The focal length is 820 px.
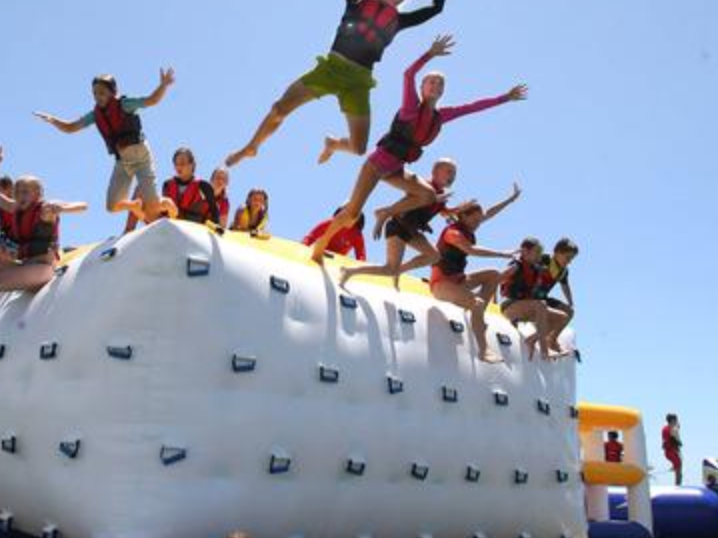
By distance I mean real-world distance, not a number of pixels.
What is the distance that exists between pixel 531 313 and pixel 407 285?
1.41 m

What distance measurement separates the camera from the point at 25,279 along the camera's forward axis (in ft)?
20.6

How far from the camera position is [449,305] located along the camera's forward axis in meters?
7.33

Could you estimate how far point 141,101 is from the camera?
6383 millimetres

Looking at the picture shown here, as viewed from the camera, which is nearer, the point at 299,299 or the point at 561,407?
the point at 299,299

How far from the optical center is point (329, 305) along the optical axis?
6.06m

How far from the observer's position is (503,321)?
7913mm

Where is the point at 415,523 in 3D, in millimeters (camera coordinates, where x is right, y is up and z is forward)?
(428, -1945, 6373)

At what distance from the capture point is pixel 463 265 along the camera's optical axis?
738 centimetres

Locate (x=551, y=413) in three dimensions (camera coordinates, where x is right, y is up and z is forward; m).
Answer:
(1.82, -1.36, 7.87)

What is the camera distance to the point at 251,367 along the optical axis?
5.34 meters

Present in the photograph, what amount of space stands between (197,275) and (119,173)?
175 centimetres

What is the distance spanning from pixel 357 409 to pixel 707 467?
27.6 ft

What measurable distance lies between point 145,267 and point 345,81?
1879 millimetres

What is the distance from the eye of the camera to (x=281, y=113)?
5.93 meters

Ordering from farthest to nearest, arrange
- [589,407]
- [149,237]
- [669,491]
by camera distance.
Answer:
[669,491] → [589,407] → [149,237]

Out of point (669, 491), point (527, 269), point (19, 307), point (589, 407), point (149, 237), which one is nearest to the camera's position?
point (149, 237)

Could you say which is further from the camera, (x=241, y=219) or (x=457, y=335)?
(x=241, y=219)

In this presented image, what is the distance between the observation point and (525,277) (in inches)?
316

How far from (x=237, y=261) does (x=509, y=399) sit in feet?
10.0

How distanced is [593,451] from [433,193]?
5.03 m

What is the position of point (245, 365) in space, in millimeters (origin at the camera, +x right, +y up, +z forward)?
(-735, -616, 5307)

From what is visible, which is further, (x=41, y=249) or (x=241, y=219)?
(x=241, y=219)
